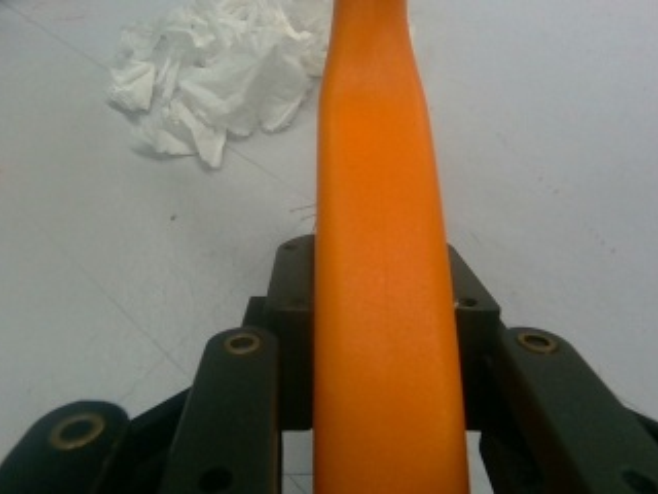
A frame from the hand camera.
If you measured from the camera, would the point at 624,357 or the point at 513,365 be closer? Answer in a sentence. Of the point at 624,357 and the point at 513,365, the camera is closer to the point at 513,365.
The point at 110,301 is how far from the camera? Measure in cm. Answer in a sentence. The range from the camera to the point at 110,301 is 19.0 cm.
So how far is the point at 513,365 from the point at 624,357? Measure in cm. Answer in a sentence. Going straight from the point at 513,365 to the point at 624,357 covers 12.9 cm.
